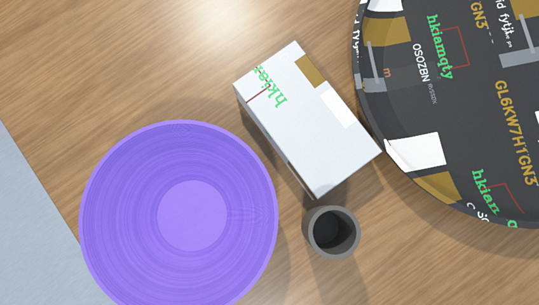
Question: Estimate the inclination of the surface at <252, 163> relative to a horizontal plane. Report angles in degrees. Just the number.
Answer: 57

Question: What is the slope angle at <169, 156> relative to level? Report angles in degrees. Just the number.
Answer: 47

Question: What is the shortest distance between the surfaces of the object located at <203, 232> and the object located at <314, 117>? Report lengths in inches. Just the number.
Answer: 0.8

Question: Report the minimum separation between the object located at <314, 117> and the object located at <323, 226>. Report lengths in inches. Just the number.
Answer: 0.2

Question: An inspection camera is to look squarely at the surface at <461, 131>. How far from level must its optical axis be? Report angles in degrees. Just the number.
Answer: 90

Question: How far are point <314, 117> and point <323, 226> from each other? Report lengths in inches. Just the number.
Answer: 3.5

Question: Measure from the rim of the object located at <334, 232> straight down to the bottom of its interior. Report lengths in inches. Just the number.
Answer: 2.3

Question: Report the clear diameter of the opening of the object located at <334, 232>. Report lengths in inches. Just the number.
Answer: 1.1

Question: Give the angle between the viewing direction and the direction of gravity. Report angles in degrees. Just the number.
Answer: 8

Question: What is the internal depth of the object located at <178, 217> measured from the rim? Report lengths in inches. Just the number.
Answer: 1.7

